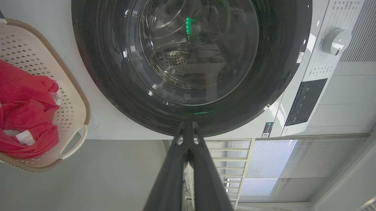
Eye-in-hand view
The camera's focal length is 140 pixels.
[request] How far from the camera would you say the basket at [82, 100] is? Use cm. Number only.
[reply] 39.4
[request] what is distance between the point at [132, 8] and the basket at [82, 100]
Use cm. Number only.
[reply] 28.3
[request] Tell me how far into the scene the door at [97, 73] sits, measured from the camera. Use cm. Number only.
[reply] 32.3
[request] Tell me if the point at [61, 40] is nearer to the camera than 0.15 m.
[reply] No.
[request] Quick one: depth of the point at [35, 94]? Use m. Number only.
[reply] 0.295
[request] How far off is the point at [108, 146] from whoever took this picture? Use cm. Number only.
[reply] 69.7
